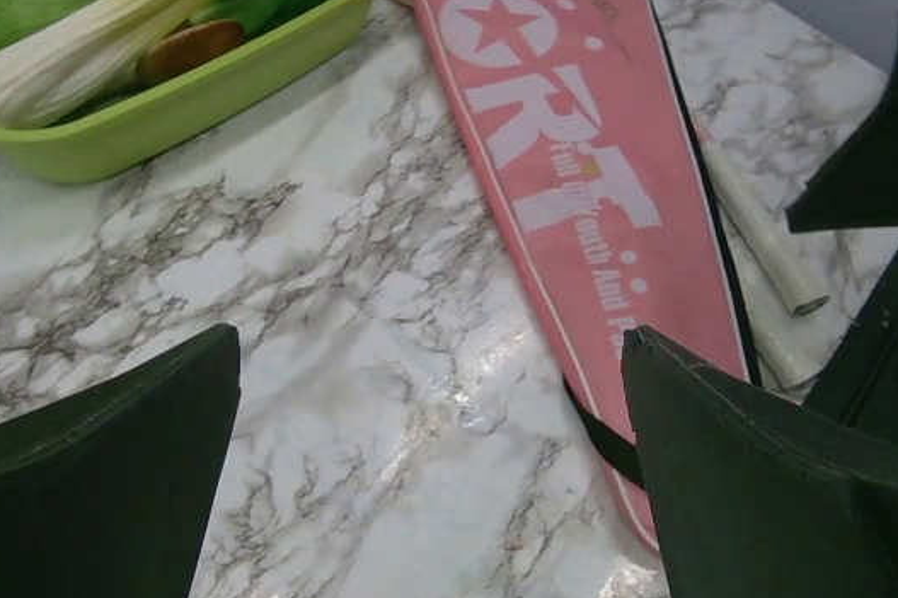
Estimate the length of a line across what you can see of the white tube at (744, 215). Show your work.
Physical size ≈ 14.6 cm
Endpoints: (706, 163), (814, 309)
Size in the image = sqrt((814 - 706)^2 + (309 - 163)^2) = 182 px
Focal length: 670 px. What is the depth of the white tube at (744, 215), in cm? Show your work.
Depth = focal length * physical size / size in the image = 670 * 14.6 / 182 = 53.7 cm
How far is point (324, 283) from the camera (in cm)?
46.6
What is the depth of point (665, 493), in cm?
12.0
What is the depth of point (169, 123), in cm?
46.9
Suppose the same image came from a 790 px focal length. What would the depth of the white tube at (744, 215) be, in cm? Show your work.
Depth = focal length * physical size / size in the image = 790 * 14.6 / 182 = 63.4 cm
